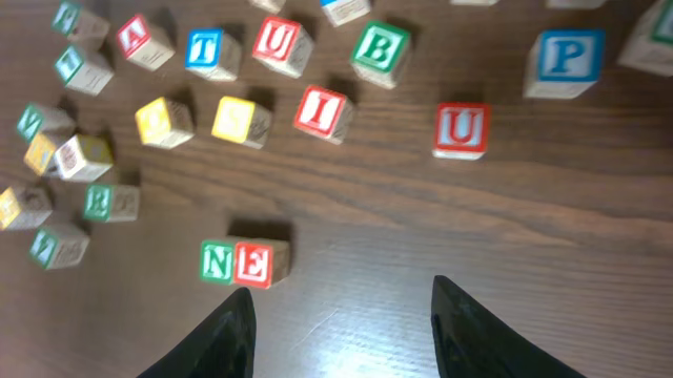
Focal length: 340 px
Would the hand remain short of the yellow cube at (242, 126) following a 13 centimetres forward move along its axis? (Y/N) Y
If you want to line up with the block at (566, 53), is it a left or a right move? right
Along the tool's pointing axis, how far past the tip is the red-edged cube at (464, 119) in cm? 13 centimetres
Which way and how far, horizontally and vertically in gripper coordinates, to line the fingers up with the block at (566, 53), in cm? right: 13 centimetres; up: 6 centimetres
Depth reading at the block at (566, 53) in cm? 19 centimetres
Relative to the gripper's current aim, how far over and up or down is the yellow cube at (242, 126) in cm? left: 7 centimetres; up: 1 centimetre
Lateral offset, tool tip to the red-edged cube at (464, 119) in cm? right: 8 centimetres
